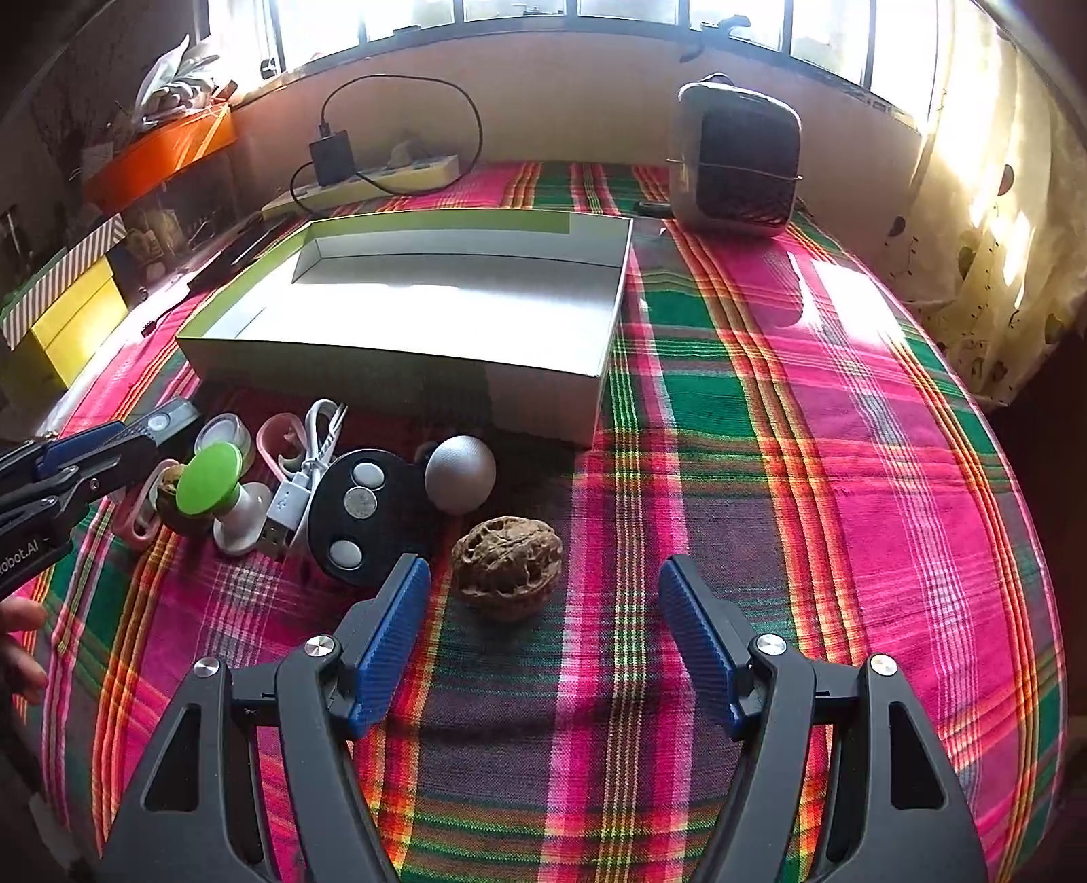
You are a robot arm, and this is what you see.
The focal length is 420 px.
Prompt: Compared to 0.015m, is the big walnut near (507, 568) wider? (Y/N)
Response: Y

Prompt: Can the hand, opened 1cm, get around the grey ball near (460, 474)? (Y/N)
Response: N

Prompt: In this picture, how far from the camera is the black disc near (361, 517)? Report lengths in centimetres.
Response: 11.8cm

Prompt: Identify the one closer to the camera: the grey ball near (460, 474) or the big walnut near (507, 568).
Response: the big walnut

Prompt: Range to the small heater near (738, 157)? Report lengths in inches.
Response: 9.2in

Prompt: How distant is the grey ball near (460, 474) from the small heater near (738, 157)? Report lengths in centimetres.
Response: 31.1cm

